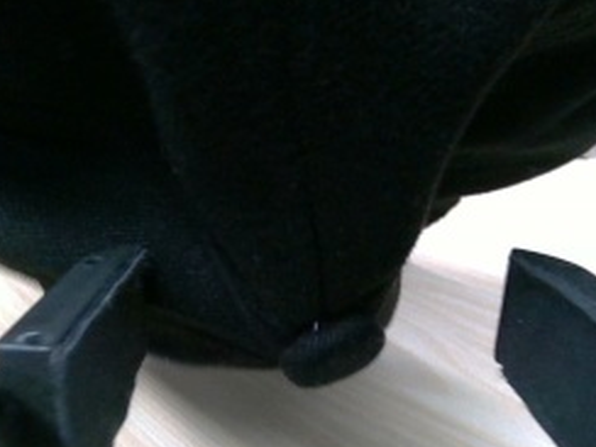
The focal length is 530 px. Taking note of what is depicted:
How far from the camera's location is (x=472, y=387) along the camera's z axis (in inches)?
9.34

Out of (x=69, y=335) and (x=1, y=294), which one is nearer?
(x=69, y=335)

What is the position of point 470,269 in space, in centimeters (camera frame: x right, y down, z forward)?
(9.7, 2.7, 30.7)

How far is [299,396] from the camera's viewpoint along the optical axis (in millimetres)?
238

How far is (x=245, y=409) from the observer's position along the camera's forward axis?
23.4 centimetres

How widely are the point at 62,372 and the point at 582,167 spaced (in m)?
0.414

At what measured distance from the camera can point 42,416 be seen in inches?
2.44

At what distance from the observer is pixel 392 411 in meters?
0.229

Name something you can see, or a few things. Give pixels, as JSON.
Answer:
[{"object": "cap", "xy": [243, 103]}]

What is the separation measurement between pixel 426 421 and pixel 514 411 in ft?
0.123

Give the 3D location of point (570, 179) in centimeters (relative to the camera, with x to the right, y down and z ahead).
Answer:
(19.2, -3.1, 38.5)

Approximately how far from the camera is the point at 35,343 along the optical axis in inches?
2.44

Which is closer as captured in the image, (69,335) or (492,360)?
(69,335)

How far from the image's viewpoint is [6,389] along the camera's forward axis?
6.1 centimetres

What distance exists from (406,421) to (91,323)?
0.186 meters

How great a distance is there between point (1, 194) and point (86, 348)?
65mm

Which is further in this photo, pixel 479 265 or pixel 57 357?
pixel 479 265

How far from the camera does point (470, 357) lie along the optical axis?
25.1 centimetres
